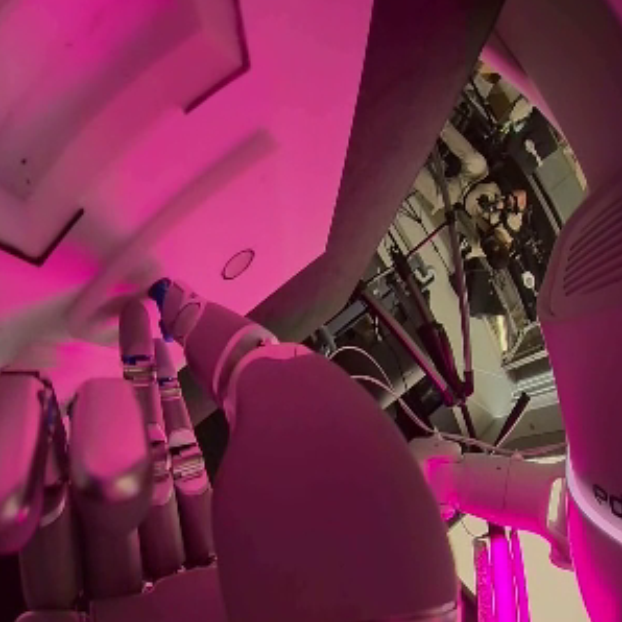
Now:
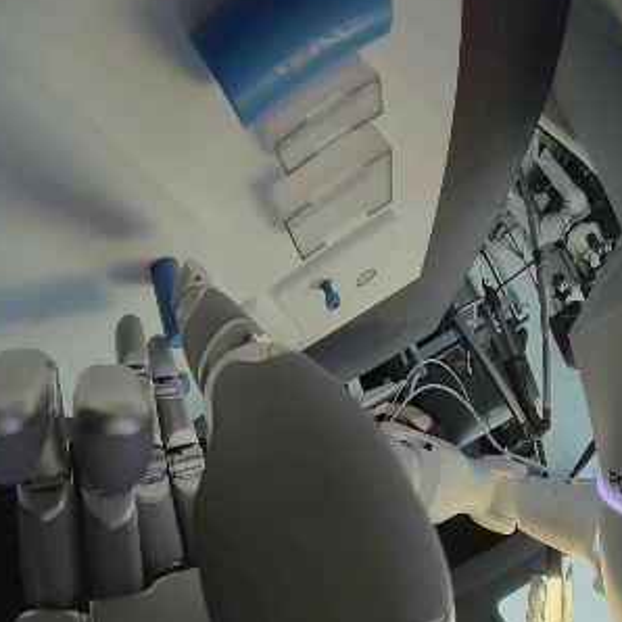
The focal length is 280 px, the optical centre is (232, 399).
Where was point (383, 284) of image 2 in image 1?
[273, 270]
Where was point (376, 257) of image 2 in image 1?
[253, 228]
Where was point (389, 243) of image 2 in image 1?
[273, 200]
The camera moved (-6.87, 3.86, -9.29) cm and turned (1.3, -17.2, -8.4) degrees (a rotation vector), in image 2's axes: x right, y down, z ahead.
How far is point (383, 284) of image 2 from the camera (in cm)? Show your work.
Same point in image 1: (273, 270)
Lens distortion: too large to triangulate
Depth ≈ 28.2 cm
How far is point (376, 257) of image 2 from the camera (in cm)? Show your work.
Same point in image 1: (253, 228)
Lens distortion: too large to triangulate
Depth ≈ 22.2 cm
